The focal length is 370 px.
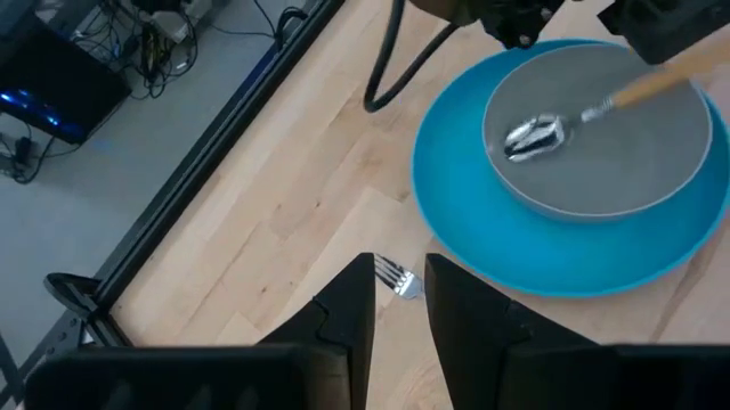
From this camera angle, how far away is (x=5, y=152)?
229.1 cm

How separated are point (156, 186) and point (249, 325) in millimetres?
1719

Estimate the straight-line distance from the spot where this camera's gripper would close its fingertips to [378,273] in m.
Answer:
0.257

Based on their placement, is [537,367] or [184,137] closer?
[537,367]

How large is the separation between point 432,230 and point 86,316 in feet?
1.376

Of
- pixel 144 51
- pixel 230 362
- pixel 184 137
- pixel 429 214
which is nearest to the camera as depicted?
pixel 230 362

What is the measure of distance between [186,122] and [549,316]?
6.582 ft

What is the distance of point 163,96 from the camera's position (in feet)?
6.720

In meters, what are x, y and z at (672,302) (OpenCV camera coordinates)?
(0.232, 0.072, 0.279)

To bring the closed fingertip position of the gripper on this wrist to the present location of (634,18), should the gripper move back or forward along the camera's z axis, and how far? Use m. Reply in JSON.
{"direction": "forward", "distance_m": 0.072}

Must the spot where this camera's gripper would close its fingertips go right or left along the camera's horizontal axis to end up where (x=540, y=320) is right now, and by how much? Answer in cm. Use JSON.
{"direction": "right", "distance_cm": 2.1}

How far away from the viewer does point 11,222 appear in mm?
2114

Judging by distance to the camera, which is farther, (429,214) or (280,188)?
(280,188)

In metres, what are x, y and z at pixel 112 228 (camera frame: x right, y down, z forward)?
(-1.273, 0.099, 1.822)

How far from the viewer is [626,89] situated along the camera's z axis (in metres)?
0.294

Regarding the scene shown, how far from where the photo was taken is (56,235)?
1943 millimetres

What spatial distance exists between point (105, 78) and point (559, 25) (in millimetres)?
2506

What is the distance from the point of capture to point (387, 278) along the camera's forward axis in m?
0.359

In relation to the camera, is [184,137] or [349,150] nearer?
[349,150]

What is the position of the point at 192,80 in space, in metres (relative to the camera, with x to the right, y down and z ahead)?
(-0.959, -0.701, 2.001)

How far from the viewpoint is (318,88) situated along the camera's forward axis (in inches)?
19.05

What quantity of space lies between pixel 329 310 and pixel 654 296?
318mm

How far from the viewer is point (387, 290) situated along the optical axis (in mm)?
356

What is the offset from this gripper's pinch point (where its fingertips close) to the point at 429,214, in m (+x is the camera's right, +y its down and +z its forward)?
(0.046, -0.013, 0.228)

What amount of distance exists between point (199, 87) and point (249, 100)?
5.646 ft

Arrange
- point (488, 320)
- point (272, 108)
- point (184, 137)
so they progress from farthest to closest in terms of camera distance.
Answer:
point (184, 137), point (272, 108), point (488, 320)

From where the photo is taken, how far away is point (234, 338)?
0.391 metres
